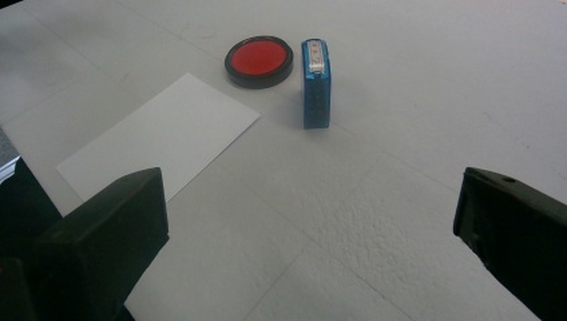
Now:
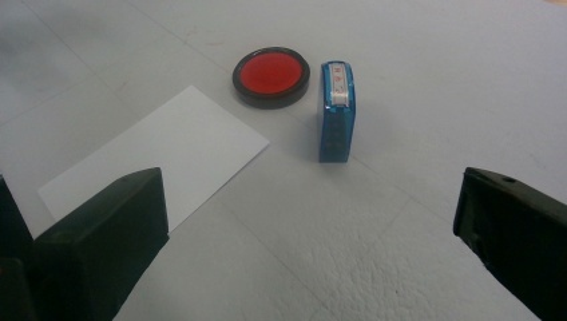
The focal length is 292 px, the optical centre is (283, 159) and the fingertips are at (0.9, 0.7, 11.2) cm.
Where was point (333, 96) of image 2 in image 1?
[311, 67]
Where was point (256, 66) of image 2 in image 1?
[245, 52]
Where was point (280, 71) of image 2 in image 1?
[266, 55]
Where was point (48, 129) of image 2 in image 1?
[61, 116]
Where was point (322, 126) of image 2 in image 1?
[304, 93]
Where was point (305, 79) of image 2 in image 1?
[289, 61]
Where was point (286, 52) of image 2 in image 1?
[272, 40]
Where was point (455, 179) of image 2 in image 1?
[422, 136]
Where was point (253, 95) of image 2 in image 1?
[243, 76]
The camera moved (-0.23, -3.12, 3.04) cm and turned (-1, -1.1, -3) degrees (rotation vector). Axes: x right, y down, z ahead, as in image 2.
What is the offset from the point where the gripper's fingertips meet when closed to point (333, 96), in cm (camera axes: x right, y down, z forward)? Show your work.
Match in image 1: (311, 67)
Lens distortion: small
Without the rotation = (311, 67) rotated by (1, 1.1, 3) degrees = (322, 63)
Shift in y = 63 - 96 = -33 px
Pixels from centre = 63 - 159 = -96 px
Depth = (focal length * move down - pixels from centre * move ahead) / shift = (292 * (-3.12) - (-96) * 3.04) / (-33) = (-911.04 - (-291.84)) / (-33) = -619.2 / (-33) = 18.8 cm
Right of the camera = (x - centre x) * depth / focal length = (333 - 283) * 18.8 / 292 = 3.2 cm
Down from the camera = (y - centre y) * depth / focal length = (96 - 159) * 18.8 / 292 = -4.1 cm
Offset = (right, down, depth) - fingertips = (3.2, -4.1, 18.8) - (0.9, 0.7, 11.2) = (2.3, -4.8, 7.6) cm
Between the fingers? no
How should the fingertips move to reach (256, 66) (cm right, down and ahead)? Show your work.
Match in image 1: (245, 52)
Lens distortion: small
Without the rotation = (245, 52) rotated by (1, 1.1, 3) degrees = (256, 45)
Shift in y = 45 - 66 = -21 px
Pixels from centre = 45 - 159 = -114 px
Depth = (focal length * move down - pixels from centre * move ahead) / shift = (292 * (-3.12) - (-114) * 3.04) / (-21) = (-911.04 - (-346.56)) / (-21) = -564.48 / (-21) = 26.9 cm
Right of the camera = (x - centre x) * depth / focal length = (256 - 283) * 26.9 / 292 = -2.5 cm
Down from the camera = (y - centre y) * depth / focal length = (66 - 159) * 26.9 / 292 = -8.6 cm
Offset = (right, down, depth) - fingertips = (-2.5, -8.6, 26.9) - (0.9, 0.7, 11.2) = (-3.4, -9.3, 15.7) cm
Between the fingers? no
